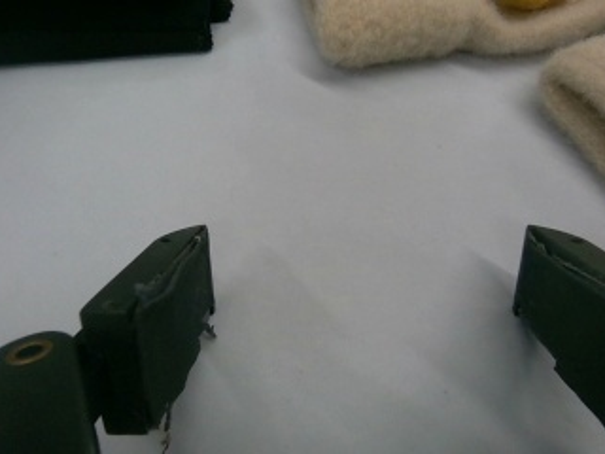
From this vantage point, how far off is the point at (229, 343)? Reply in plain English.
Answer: The depth is 103 mm.
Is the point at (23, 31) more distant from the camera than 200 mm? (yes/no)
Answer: no
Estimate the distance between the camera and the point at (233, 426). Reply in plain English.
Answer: It's 94 mm away.
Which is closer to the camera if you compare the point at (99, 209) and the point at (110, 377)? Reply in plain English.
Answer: Closer: the point at (110, 377)
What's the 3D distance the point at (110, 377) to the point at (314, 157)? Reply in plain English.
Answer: My estimate is 86 mm.
